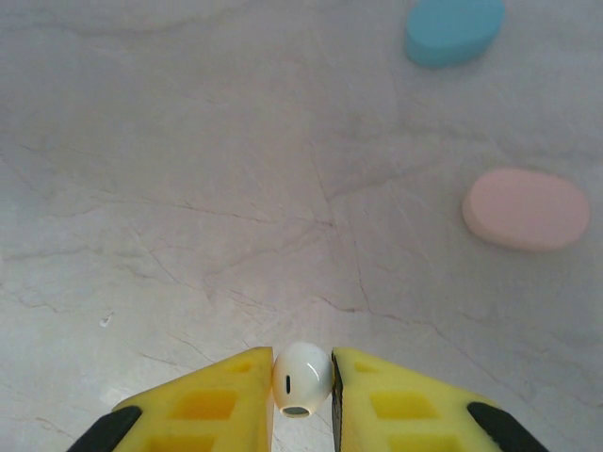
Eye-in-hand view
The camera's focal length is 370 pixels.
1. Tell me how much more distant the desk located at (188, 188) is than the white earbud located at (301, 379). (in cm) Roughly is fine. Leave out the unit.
18
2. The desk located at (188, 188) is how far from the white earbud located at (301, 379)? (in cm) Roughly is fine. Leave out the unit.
20
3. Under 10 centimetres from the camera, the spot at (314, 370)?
Yep
